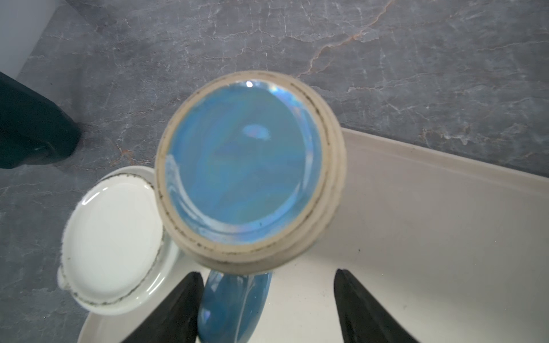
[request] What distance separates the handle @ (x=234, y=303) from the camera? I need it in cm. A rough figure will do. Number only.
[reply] 8
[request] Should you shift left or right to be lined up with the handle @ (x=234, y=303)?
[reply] left
